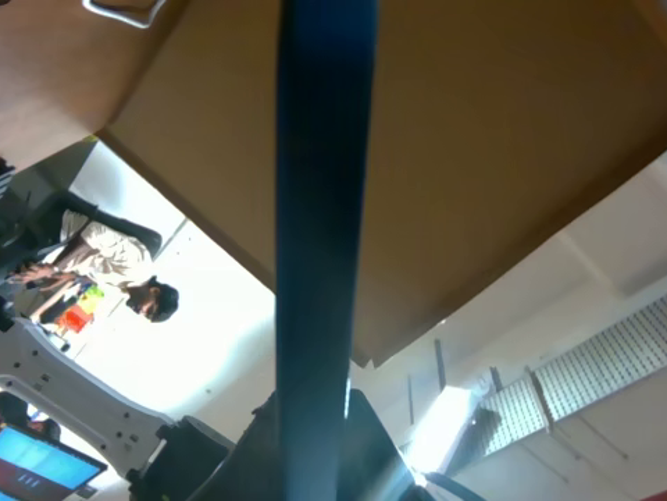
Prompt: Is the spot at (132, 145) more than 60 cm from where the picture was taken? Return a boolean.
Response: True

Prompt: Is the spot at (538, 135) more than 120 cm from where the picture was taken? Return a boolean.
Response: False

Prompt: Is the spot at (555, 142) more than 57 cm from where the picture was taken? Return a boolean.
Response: True

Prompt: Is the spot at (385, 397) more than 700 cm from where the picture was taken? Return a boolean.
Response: False

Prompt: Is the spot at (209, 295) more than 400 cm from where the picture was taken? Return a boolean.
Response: False

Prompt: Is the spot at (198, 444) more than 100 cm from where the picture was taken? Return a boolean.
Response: False

